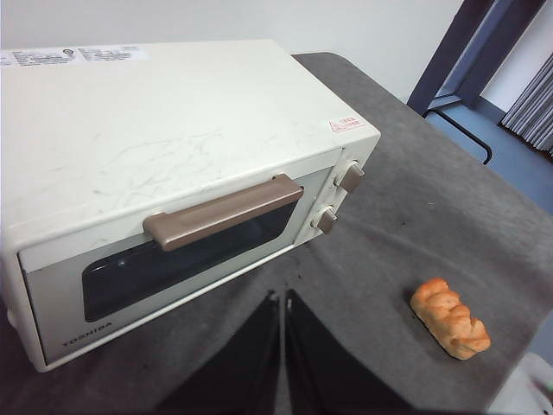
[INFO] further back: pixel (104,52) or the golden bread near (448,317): golden bread near (448,317)
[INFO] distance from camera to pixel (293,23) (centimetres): 96.9
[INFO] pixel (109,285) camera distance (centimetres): 31.0
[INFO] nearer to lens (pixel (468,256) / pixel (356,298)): pixel (356,298)
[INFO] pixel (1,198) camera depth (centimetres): 23.3
